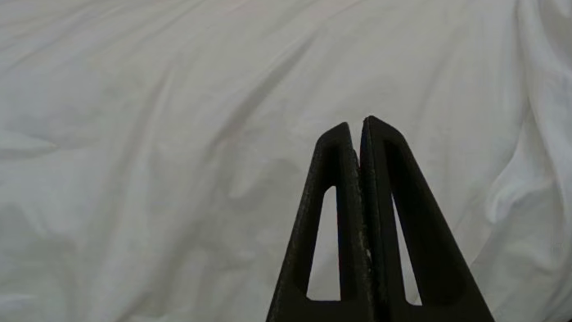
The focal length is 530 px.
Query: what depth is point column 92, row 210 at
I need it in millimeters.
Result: 449 millimeters
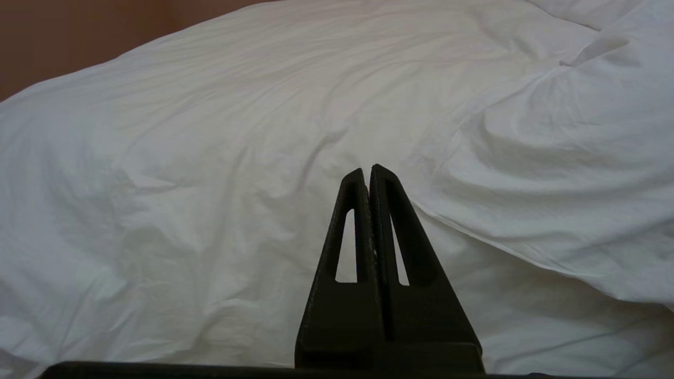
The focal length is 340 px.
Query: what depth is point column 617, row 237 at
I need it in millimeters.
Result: 378 millimeters
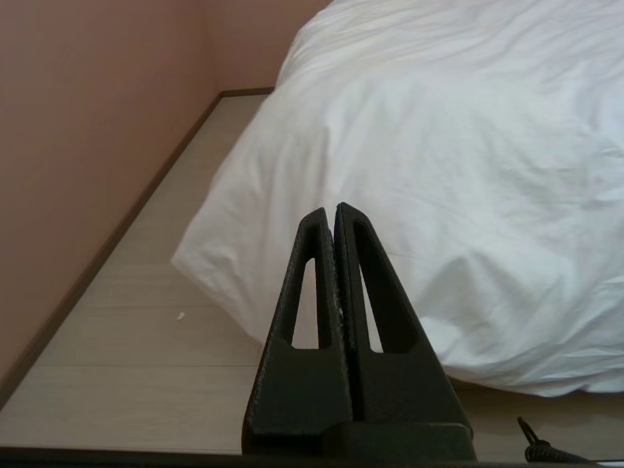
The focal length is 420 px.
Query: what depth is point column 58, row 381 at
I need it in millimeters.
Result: 964 millimeters
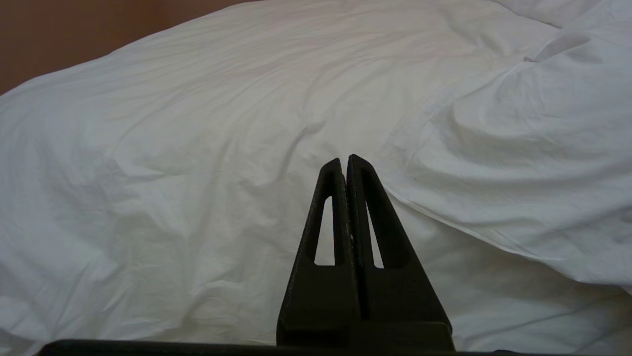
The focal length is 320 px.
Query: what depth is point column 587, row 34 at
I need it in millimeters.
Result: 366 millimeters
